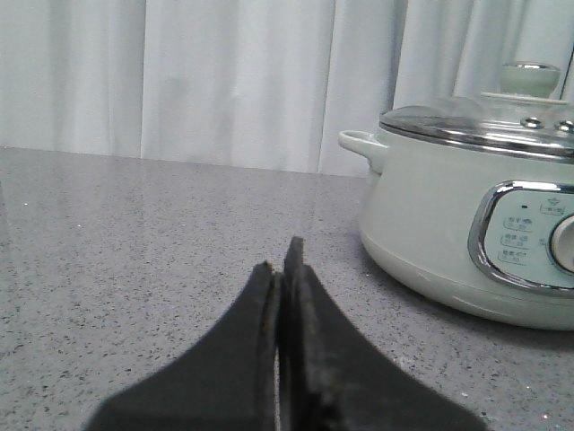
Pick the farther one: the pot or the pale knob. the pale knob
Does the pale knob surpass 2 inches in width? no
